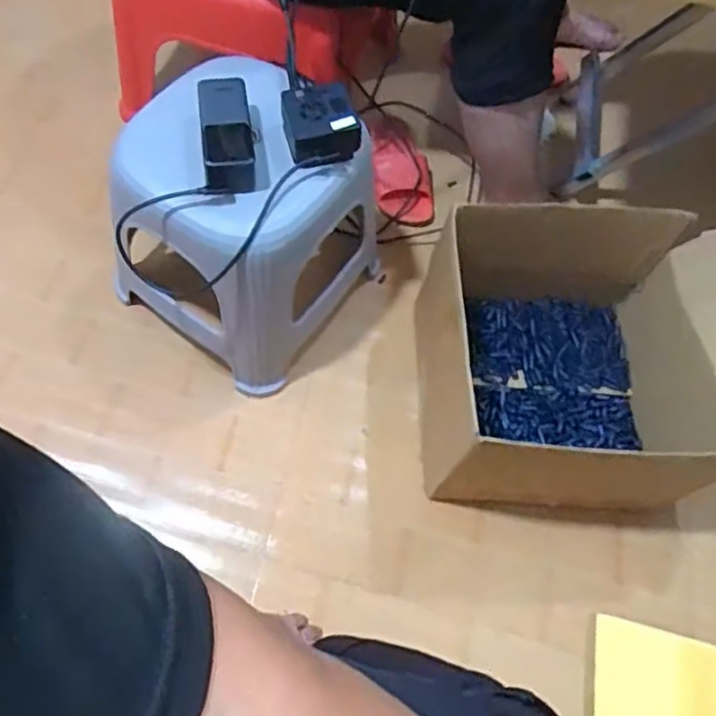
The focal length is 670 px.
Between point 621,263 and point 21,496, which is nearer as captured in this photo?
point 21,496

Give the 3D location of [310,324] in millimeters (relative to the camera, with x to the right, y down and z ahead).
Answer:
(-65, -48, 877)

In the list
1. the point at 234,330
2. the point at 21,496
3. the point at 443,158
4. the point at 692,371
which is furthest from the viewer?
the point at 443,158

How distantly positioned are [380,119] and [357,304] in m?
0.317

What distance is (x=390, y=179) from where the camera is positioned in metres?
1.071

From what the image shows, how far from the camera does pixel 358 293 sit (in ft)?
3.327

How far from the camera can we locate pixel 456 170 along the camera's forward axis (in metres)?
1.124

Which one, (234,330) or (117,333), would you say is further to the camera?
(117,333)

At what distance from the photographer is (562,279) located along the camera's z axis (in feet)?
3.108

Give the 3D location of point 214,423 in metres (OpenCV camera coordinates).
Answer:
(-0.195, 0.083, 0.894)

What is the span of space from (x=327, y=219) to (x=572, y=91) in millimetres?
714

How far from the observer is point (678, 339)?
931mm

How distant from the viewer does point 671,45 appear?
46.63 inches

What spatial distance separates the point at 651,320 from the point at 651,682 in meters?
0.684

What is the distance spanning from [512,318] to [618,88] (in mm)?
597

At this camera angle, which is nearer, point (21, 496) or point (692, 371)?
point (21, 496)

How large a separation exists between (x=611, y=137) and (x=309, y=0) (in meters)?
0.710

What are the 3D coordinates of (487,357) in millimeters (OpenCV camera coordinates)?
(170, -7, 942)

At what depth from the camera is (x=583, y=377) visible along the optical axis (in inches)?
37.68

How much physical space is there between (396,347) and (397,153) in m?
0.349

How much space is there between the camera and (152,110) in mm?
706

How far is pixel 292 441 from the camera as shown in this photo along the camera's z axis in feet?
2.971

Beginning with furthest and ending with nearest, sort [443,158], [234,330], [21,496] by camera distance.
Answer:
[443,158] → [234,330] → [21,496]
